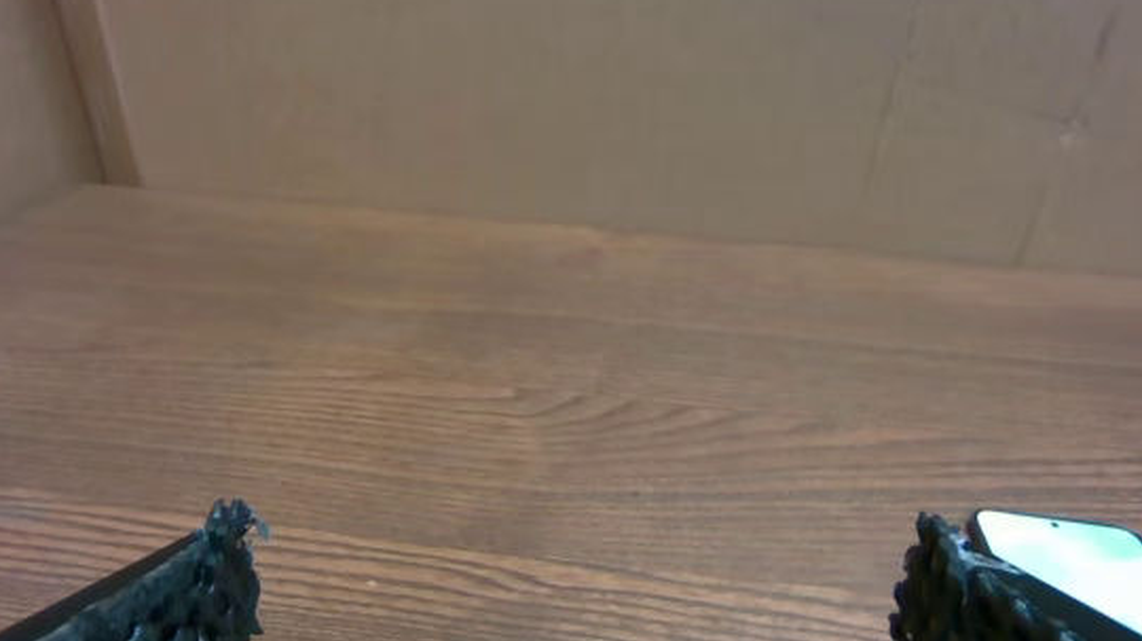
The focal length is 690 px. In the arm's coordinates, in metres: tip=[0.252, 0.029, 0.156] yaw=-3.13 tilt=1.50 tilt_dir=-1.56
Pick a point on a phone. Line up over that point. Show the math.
Phone: at (1090, 559)
Where the gripper would land: below the image
Error right in the image ≈ 0.238 m
Error up in the image ≈ 0.147 m
Image right, in the arm's axes = (cos(yaw), sin(yaw)) = (cos(-3.13), sin(-3.13)) = (-1.000, -0.012)
Image up, in the arm's axes = (-sin(yaw), cos(yaw)) = (0.012, -1.000)
Move = error right × image right + error up × image up = 0.238 × (-1.000, -0.012) + 0.147 × (0.012, -1.000) = (-0.236, -0.150) m
New position = tip + move = (0.252, 0.029) + (-0.236, -0.150) = (0.016, -0.121) m
Length of the move = √((-0.236)² + (-0.150)²) = 0.280 m
Lined up before moving (within 0.02 m)? 0.280 ≥ 0.02, so no
